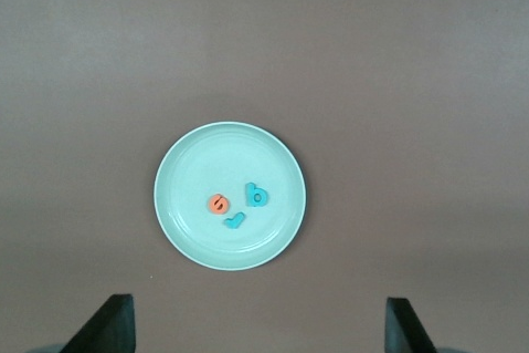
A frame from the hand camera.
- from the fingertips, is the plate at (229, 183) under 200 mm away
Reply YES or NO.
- NO
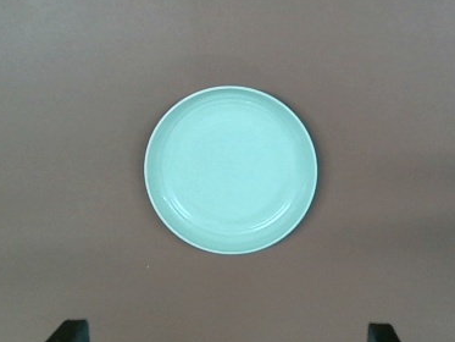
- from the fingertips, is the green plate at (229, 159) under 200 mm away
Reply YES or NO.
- NO
